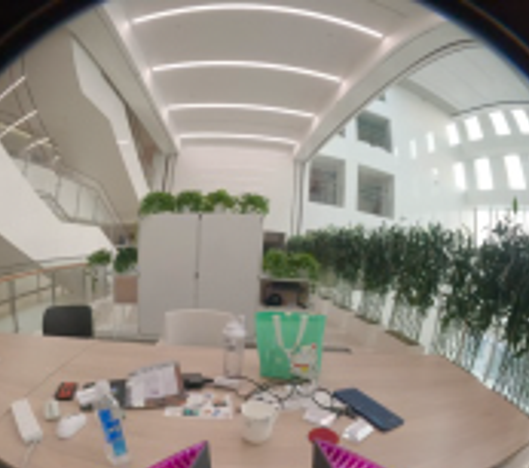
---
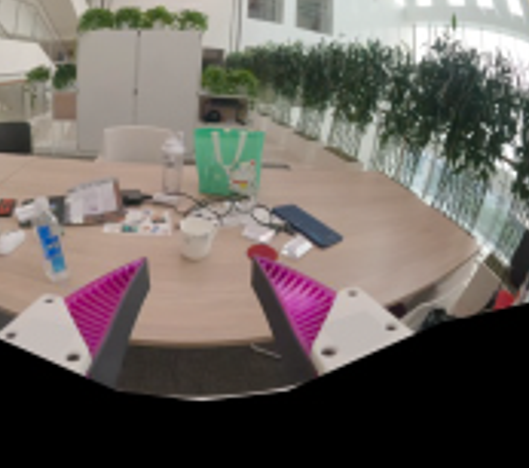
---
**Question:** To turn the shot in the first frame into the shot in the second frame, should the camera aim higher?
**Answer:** no

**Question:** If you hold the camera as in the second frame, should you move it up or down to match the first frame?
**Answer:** up

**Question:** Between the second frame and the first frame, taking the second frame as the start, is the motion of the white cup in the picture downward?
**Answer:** yes

